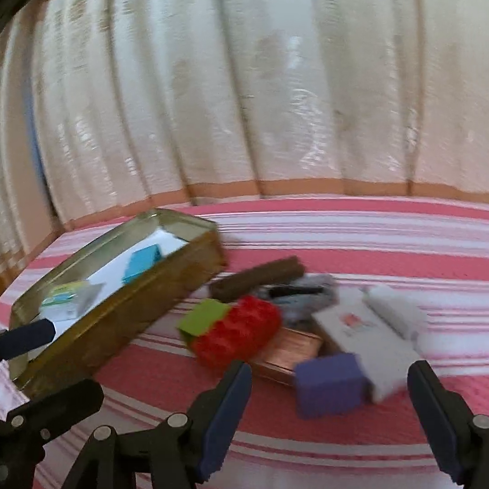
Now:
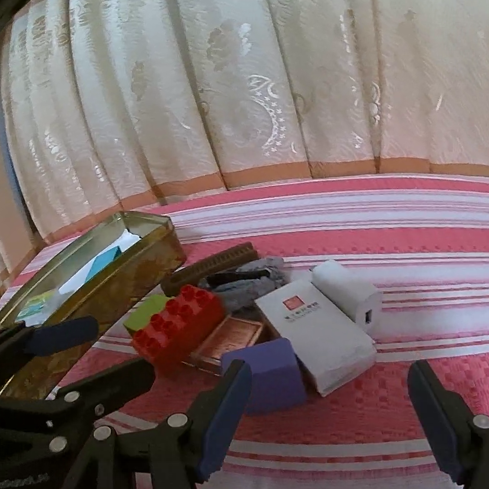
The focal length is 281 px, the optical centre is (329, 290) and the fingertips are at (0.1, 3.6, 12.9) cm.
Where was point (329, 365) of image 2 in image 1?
[386, 378]
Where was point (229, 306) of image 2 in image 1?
[287, 318]
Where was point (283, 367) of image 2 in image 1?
[351, 378]
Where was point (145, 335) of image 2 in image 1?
[207, 341]
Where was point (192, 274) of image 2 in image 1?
[241, 282]
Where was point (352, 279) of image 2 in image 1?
[402, 302]
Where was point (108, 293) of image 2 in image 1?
[152, 292]
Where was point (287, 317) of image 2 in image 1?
[346, 333]
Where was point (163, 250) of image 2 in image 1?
[209, 255]
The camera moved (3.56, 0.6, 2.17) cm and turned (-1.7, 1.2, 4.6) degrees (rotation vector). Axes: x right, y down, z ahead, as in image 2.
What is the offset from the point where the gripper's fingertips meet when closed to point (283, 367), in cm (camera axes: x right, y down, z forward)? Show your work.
Match in image 1: (351, 378)
Lens distortion: small
With the camera's turn undone = (351, 378) rotated by (1.7, -1.2, -4.6) degrees = (352, 367)
Shift in x = 352 - 283 = 69 px
Pixels from centre = 352 - 329 = 23 px
Depth = (focal length · move right - pixels from centre · move ahead) / shift = (281 · 3.56 - 23 · 2.17) / 69 = (1000.36 - 49.91) / 69 = 950.45 / 69 = 13.8 cm
Right of the camera = (x - centre x) · depth / focal length = (283 - 329) · 13.8 / 281 = -2.3 cm
Down from the camera = (y - centre y) · depth / focal length = (367 - 290) · 13.8 / 281 = 3.8 cm
Offset = (right, down, depth) - fingertips = (-2.3, 3.8, 13.8) - (0.1, 3.6, 12.9) = (-2.4, 0.2, 0.9) cm
Would the fingertips close on that exact spot? maybe
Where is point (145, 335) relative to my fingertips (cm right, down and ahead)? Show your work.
Match in image 1: (207, 341)
Lens distortion: too large to triangulate
Depth by eye ≈ 14.7 cm
Right of the camera ≈ -11.6 cm
Down from the camera ≈ 2.8 cm
Offset = (right, down, depth) - fingertips = (-11.6, 2.8, 14.7) - (0.1, 3.6, 12.9) = (-11.7, -0.8, 1.8) cm
Would the fingertips close on that exact spot? no
